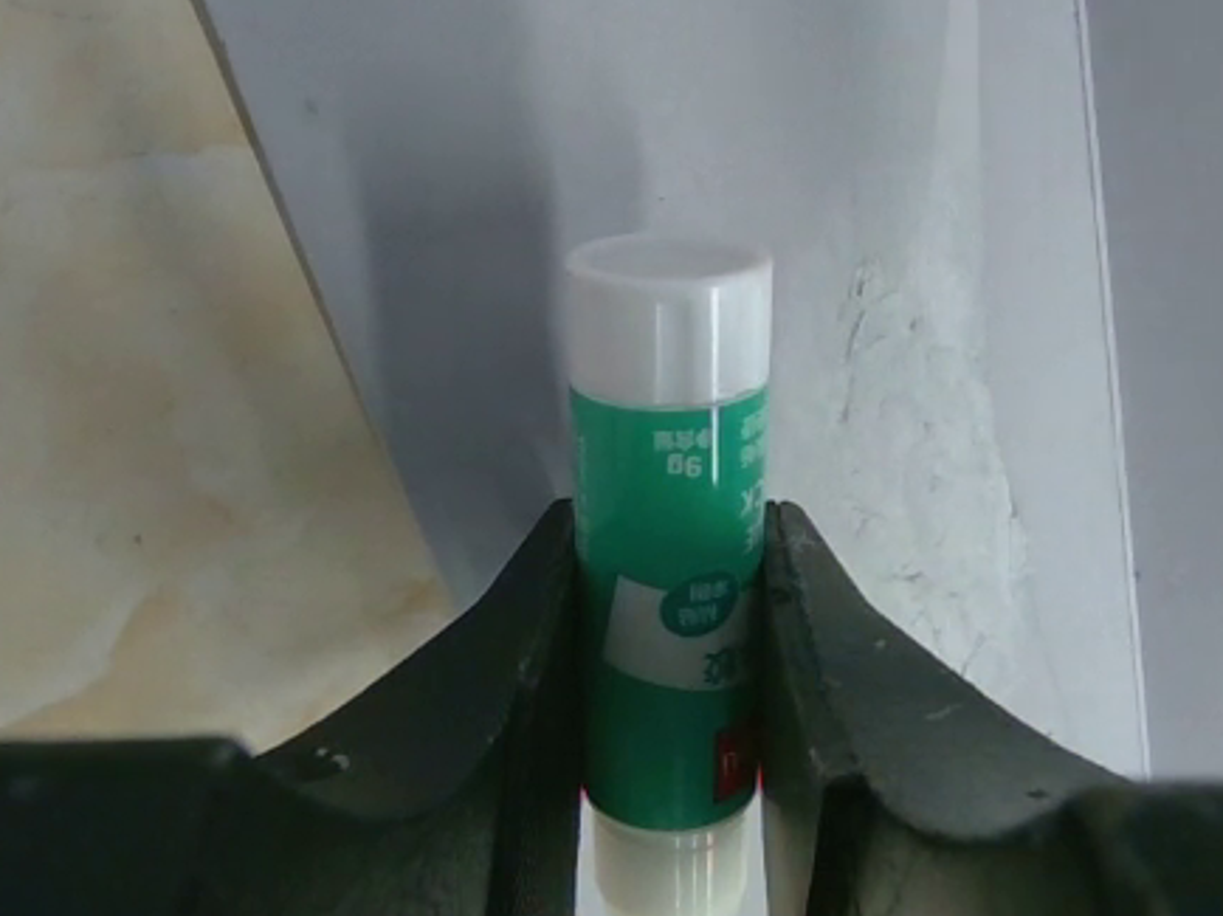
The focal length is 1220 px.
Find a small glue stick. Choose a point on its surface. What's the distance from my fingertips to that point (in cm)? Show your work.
Where the fingertips would meet: pixel (676, 536), depth ≈ 14.9 cm
Small glue stick: pixel (669, 300), depth ≈ 10.7 cm
Ahead = object depth - fingertip depth = 10.7 - 14.9 = -4.2 cm
Right of the fingertips ≈ -0.1 cm
Down from the fingertips ≈ -2.6 cm
Total distance = √(ahead² + right² + down²) = √((-4.2)² + (-0.1)² + (-2.6)²) = 4.9 cm
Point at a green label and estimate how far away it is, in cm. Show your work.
Location: (669, 463)
Edges: (590, 613), (753, 611)
Size in the image = √((753 - 590)² + (613 - 611)²) = 163 px
True size ≈ 1.6 cm
Depth = focal length · true size / size in the image = 1220 · 1.6 / 163 = 12.0 cm
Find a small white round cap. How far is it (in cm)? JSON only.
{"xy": [669, 872], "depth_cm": 12.9}
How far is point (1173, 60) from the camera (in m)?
0.181
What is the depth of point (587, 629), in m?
0.123
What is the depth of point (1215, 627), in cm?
22.8
